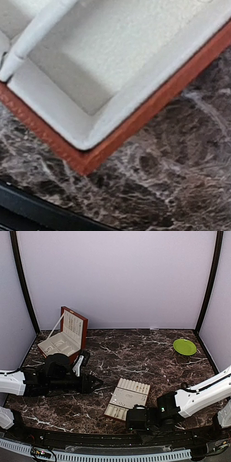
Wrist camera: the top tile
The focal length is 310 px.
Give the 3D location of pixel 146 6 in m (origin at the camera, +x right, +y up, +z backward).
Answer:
(0.008, 0.027, -0.075)

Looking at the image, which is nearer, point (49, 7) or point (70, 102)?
point (49, 7)

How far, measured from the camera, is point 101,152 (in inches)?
2.64

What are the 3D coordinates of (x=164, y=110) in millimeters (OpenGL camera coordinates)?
(14, 1, -88)

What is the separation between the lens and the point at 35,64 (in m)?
0.080

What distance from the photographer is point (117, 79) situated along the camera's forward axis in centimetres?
8.2

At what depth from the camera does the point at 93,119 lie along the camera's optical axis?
0.261 feet

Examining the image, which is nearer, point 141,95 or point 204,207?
point 141,95

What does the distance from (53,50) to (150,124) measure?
34 mm

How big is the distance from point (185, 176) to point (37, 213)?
1.99 inches

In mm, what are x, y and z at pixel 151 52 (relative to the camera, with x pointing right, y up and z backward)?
(9, 16, -79)

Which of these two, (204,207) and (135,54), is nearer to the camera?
(135,54)

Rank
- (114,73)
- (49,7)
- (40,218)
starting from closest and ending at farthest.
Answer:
(49,7) → (114,73) → (40,218)

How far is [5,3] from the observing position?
75 millimetres

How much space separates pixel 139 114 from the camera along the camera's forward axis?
64mm

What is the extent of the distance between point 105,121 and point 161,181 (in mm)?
37

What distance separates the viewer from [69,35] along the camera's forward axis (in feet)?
0.255

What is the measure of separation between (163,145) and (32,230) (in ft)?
0.185

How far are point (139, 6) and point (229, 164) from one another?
5.5 cm

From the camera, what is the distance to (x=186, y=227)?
103mm

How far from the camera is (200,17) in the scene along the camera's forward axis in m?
0.068

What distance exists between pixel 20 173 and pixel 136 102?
0.051m

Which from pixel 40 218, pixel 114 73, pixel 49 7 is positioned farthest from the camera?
pixel 40 218
